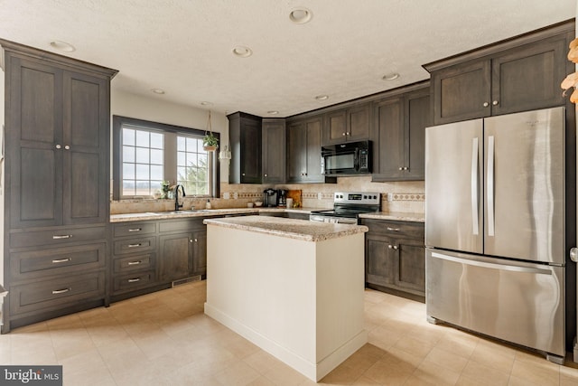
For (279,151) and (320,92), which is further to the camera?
(279,151)

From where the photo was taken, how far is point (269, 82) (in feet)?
11.2

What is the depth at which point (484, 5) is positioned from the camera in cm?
197

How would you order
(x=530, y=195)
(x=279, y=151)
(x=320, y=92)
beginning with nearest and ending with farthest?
(x=530, y=195) < (x=320, y=92) < (x=279, y=151)

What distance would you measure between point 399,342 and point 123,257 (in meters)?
2.89

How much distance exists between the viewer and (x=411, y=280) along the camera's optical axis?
3.20 metres

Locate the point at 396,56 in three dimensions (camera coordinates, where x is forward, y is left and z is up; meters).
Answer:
(2.73, -1.01, 1.27)

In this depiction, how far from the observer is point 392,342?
236 cm

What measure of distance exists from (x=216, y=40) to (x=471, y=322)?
3173 millimetres

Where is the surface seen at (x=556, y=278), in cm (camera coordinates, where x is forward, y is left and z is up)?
(209, -191, -61)

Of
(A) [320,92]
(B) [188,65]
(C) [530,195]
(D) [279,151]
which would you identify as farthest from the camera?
(D) [279,151]

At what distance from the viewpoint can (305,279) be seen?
6.41 feet

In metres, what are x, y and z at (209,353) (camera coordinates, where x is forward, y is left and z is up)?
(2.17, 0.59, -1.19)

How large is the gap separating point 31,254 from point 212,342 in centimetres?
183

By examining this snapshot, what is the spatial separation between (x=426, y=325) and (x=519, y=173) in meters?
1.51

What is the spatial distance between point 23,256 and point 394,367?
3173 millimetres

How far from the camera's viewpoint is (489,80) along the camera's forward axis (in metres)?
2.52

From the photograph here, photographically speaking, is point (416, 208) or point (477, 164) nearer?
point (477, 164)

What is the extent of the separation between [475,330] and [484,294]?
1.06 ft

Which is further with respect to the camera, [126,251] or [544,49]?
[126,251]

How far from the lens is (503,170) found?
7.50 ft

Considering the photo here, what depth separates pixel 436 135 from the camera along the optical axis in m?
2.65

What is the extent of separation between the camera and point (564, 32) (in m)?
2.19
